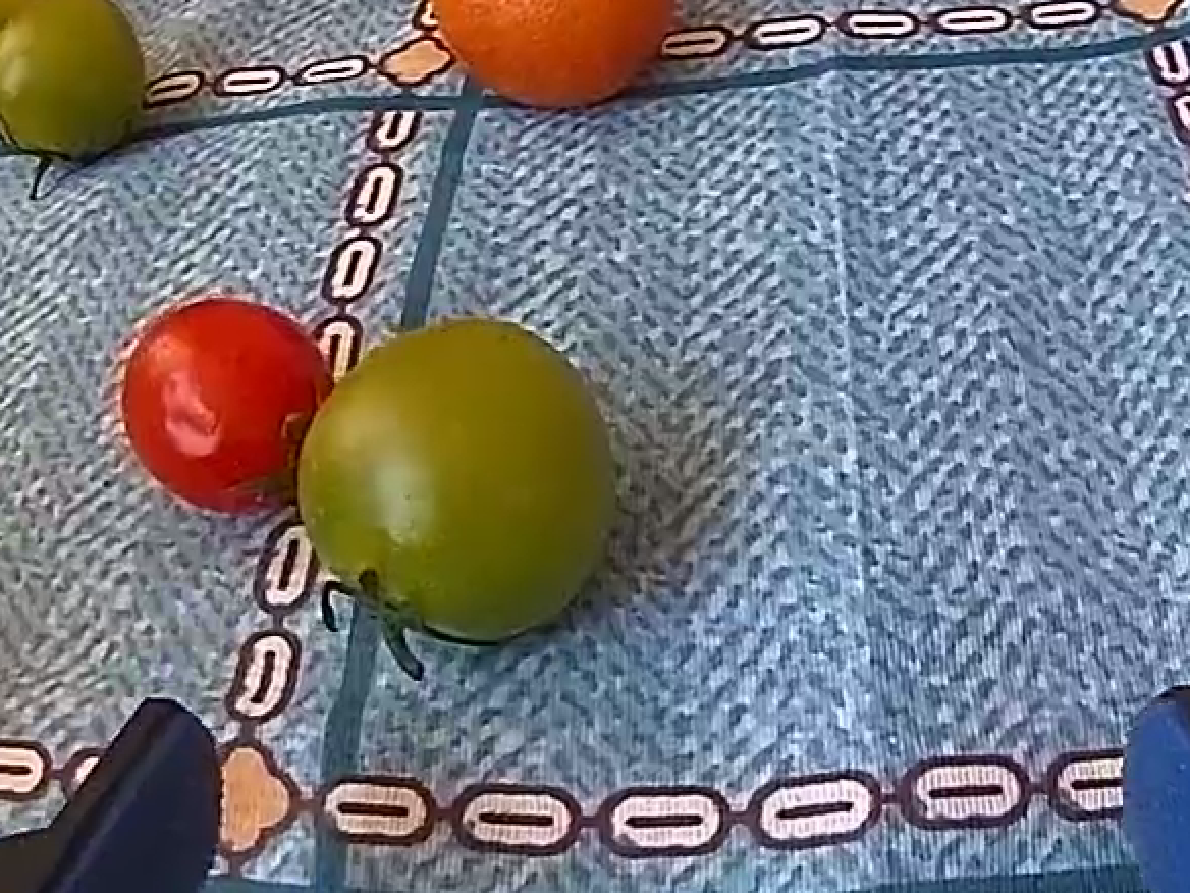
- To line the red tomato at 225,384 up vertically with the green tomato at 461,465 in the picture, must the red tomato at 225,384 slide to the right?
- Yes.
- If some code reports x(the red tomato at 225,384) > x(the green tomato at 461,465) for this photo, which way across the image, left or right, does its x-axis run?
- Left.
